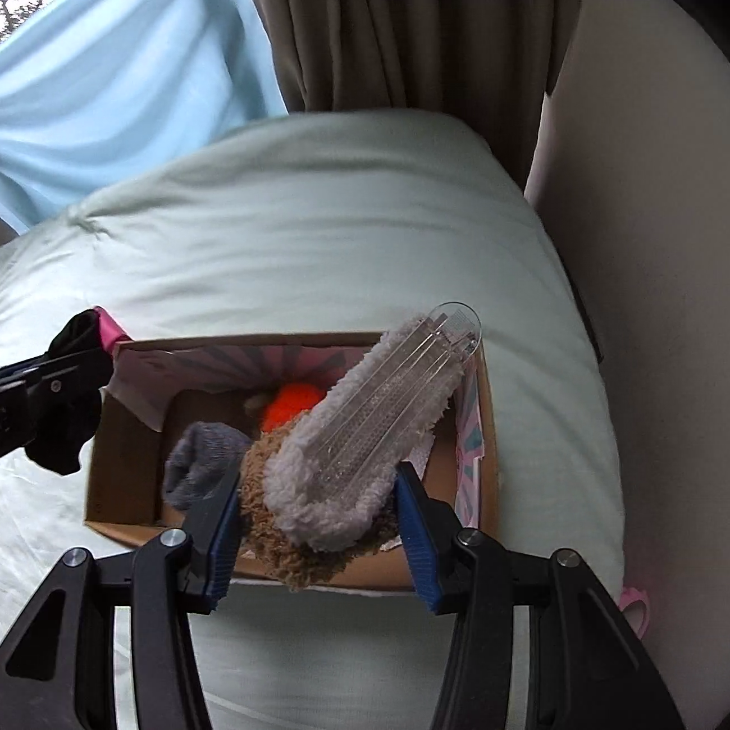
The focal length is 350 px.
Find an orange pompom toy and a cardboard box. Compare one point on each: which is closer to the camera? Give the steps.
Orange pompom toy: at (294, 398), depth ≈ 25.2 cm
Cardboard box: at (166, 383), depth ≈ 30.8 cm
Comparison: 25.2 < 30.8
Closer to the camera: orange pompom toy
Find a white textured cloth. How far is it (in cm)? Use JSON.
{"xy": [310, 221], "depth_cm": 39.7}
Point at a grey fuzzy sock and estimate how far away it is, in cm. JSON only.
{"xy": [200, 457], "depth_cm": 23.6}
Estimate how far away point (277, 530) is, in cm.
9.7
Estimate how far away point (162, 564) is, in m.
0.064
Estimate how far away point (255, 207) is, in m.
0.428
